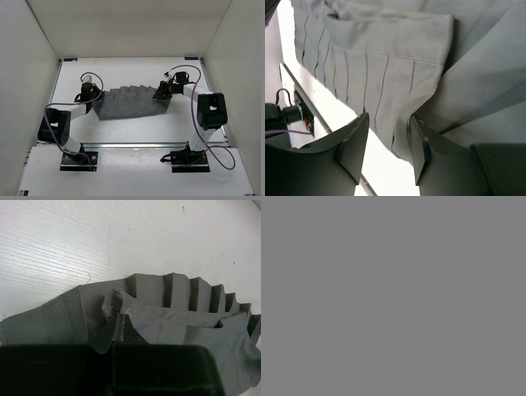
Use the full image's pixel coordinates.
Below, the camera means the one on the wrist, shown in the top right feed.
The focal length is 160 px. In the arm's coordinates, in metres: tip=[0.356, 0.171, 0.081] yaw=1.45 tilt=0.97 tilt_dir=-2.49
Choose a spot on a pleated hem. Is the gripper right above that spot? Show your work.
Pleated hem: at (387, 73)
Where the gripper would land: (404, 113)
Offset right in the image ≈ -0.045 m
Offset up in the image ≈ 0.036 m
Image right, in the arm's axes = (cos(yaw), sin(yaw)) = (cos(1.45), sin(1.45)) = (0.121, 0.993)
Image up, in the arm's axes = (-sin(yaw), cos(yaw)) = (-0.993, 0.121)
Move = offset right × image right + offset up × image up = -0.045 × (0.121, 0.993) + 0.036 × (-0.993, 0.121) = (-0.041, -0.040) m
Target = tip + move = (0.356, 0.171) + (-0.041, -0.040) = (0.315, 0.131) m
Distance to move = √((-0.041)² + (-0.040)²) = 0.057 m
Lined up (within 0.02 m)? 0.057 ≥ 0.02, so no
